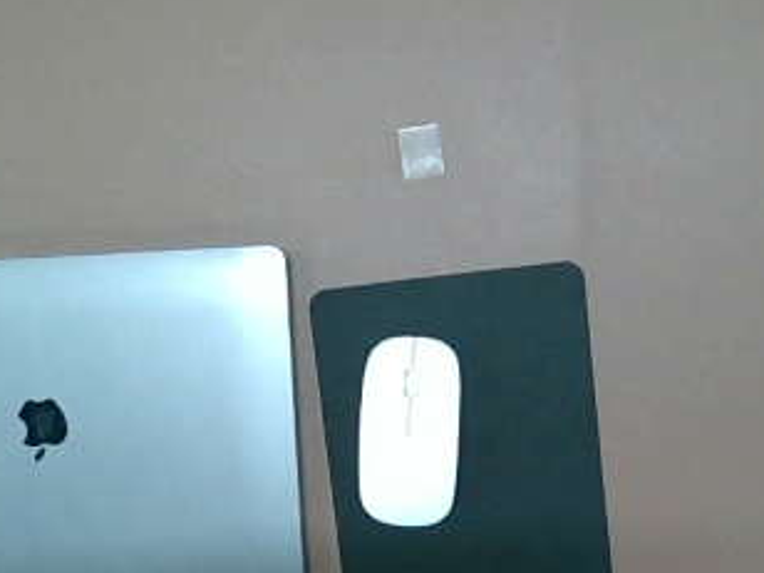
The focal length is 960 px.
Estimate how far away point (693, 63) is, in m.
0.549
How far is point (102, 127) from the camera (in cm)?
57.1
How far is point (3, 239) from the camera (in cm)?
58.1
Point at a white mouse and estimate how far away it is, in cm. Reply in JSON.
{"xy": [410, 415], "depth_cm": 55.9}
